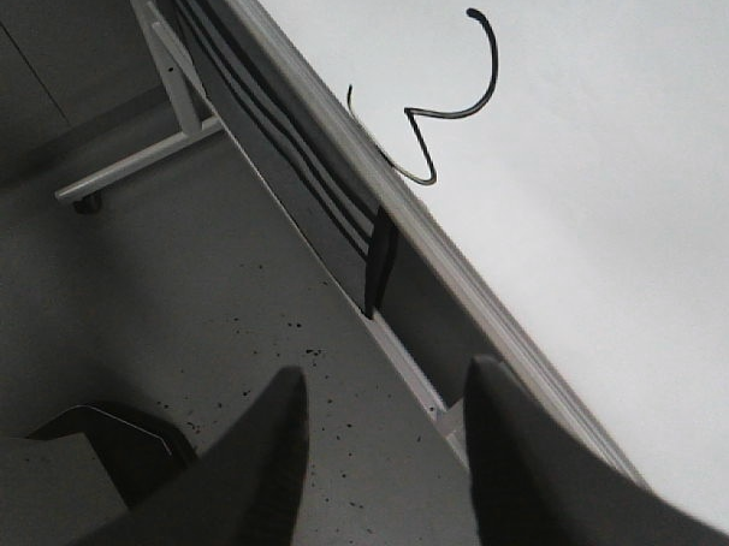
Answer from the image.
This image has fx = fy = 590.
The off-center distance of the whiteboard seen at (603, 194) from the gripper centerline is ninety-five millimetres right.
